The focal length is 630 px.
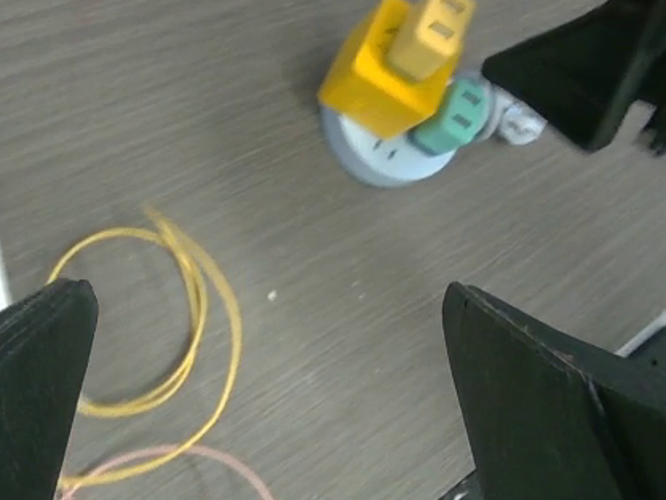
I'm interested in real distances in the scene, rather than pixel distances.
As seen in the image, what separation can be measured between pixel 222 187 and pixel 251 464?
0.177m

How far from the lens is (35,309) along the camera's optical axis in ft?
0.383

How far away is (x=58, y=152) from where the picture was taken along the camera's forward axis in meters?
0.353

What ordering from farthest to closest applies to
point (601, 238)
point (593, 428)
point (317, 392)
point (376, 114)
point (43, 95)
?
point (601, 238) → point (317, 392) → point (376, 114) → point (43, 95) → point (593, 428)

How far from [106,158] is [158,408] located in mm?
153

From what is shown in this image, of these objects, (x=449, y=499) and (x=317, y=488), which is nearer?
(x=317, y=488)

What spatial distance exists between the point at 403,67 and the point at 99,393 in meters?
0.255

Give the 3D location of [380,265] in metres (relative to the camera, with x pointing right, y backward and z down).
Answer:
(0.034, -0.461, 0.011)

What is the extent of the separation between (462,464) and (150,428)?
0.788ft

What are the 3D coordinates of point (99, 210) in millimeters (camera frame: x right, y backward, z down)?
(-139, -363, -24)

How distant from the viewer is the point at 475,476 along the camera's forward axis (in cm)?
48.8

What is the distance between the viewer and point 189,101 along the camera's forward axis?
1.301 ft

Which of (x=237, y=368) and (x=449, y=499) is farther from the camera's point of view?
(x=449, y=499)

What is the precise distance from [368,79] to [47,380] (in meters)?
0.287

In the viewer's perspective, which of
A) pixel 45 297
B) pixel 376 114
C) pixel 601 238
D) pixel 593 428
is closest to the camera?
pixel 593 428

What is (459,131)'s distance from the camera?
0.405 metres

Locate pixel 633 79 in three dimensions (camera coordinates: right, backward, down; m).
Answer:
(0.124, -0.266, -0.071)

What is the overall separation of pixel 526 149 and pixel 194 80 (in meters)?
0.297

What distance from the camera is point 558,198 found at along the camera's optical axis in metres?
0.563

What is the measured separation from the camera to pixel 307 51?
44.5 centimetres

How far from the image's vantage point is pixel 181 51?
396 mm

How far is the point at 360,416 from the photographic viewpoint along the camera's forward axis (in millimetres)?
442

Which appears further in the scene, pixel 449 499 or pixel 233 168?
pixel 449 499
